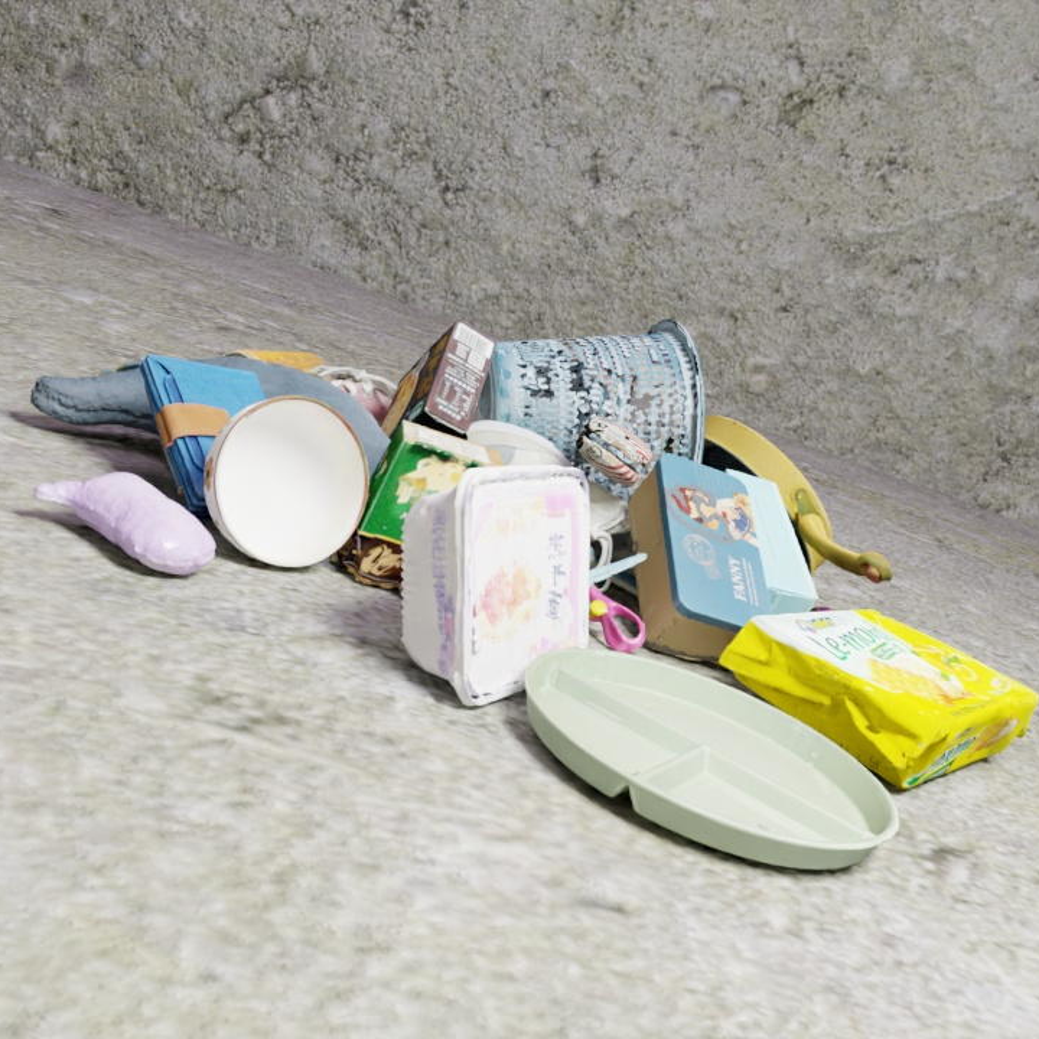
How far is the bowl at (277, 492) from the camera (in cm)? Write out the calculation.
Opposite edges: (287, 395), (287, 568)
True size ≈ 11.7 cm
Size in pixels = 568 − 395 = 173 px
Focal length ≈ 1320 px
Distance = focal length × true size / size in pixels = 1320 × 11.7 / 173 = 89.3 cm
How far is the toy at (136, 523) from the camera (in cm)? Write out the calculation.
Opposite edges: (53, 482), (197, 572)
True size ≈ 10.4 cm
Size in pixels = √((197 − 53)² + (572 − 482)²) = 170 px
Distance = focal length × true size / size in pixels = 1320 × 10.4 / 170 = 80.8 cm
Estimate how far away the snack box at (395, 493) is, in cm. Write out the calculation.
Opposite edges: (448, 433), (375, 587)
True size ≈ 12.3 cm
Size in pixels = √((448 − 375)² + (587 − 433)²) = 170 px
Distance = focal length × true size / size in pixels = 1320 × 12.3 / 170 = 95.5 cm
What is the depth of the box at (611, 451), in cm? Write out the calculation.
Opposite edges: (584, 430), (647, 474)
True size ≈ 6.6 cm
Size in pixels = √((647 − 584)² + (474 − 430)²) = 77 px
Distance = focal length × true size / size in pixels = 1320 × 6.6 / 77 = 113.1 cm
